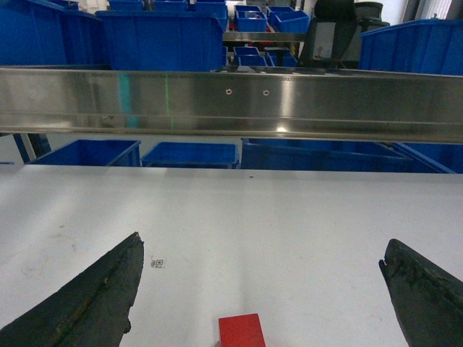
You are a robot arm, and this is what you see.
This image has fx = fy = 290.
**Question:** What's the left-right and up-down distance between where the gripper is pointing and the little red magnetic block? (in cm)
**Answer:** left: 0.8 cm, down: 15.6 cm

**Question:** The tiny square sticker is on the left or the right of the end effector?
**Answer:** left

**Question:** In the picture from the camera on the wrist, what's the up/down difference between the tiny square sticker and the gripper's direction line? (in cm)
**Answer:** down: 18.7 cm

